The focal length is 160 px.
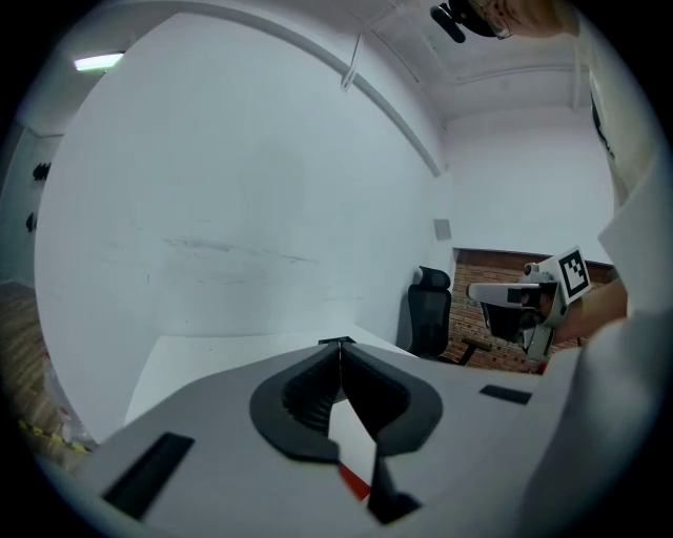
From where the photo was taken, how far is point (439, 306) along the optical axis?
1.111 meters

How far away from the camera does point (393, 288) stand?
98.0 centimetres

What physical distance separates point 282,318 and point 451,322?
5.404 feet

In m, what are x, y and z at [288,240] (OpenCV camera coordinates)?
(-0.166, -0.091, 0.525)

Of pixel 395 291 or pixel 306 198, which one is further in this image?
pixel 395 291

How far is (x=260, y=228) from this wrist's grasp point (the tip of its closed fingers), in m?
0.464

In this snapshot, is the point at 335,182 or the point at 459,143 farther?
the point at 459,143

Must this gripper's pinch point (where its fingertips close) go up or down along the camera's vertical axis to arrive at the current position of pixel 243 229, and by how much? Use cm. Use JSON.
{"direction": "up", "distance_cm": 16.5}

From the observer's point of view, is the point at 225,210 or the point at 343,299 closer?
the point at 225,210

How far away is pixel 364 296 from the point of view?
806 mm

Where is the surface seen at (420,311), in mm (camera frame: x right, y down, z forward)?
(583, 317, 1020)

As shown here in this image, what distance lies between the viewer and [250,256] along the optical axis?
0.455 metres

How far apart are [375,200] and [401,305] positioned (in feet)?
2.415

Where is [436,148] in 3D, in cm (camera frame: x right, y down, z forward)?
(100.9, -119.8, 122.8)

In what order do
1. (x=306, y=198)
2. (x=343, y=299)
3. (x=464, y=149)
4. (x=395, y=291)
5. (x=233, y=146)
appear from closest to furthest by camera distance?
(x=233, y=146), (x=306, y=198), (x=343, y=299), (x=395, y=291), (x=464, y=149)

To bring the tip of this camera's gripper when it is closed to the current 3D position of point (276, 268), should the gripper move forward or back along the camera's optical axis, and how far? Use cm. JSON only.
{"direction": "forward", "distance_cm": 40.0}

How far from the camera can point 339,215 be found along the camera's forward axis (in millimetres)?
648

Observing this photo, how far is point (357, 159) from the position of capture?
67.3 centimetres

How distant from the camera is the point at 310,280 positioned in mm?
599

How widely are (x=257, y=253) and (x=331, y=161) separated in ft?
1.564

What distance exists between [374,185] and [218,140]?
0.706 metres

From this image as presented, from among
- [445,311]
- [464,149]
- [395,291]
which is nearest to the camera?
[395,291]

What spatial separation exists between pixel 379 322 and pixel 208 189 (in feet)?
3.314

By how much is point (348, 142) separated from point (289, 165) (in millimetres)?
346

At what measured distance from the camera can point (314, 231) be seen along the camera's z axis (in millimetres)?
586

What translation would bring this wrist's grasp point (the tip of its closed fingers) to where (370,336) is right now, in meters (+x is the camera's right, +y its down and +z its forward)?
(0.140, 0.257, 0.549)

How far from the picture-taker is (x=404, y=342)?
1.206 m
